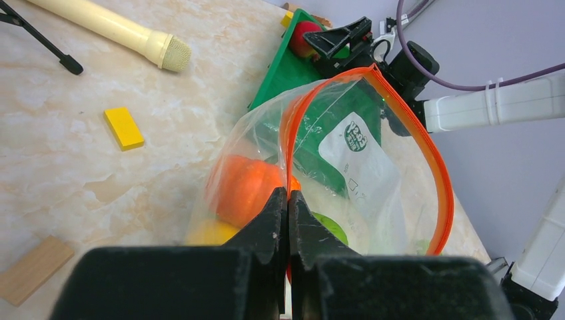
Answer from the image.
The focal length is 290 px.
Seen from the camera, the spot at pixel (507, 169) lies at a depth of 28 in.
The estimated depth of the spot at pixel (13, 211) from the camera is 10 in.
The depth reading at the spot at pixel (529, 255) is 16 in.
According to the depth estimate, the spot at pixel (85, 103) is 13 in from the camera.
